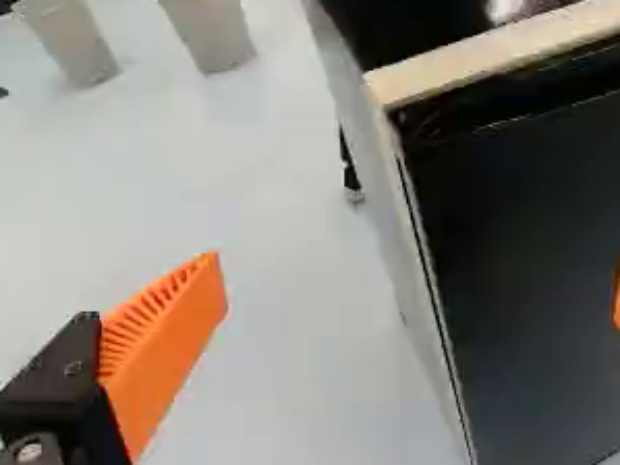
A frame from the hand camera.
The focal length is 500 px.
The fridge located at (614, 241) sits 1.4 ft from the camera.
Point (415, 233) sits 1.3 ft from the camera.
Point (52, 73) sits 9.1 ft from the camera.
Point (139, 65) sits 8.4 ft from the camera.
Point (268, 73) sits 7.0 ft from the camera.
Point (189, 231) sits 5.2 ft from the camera.
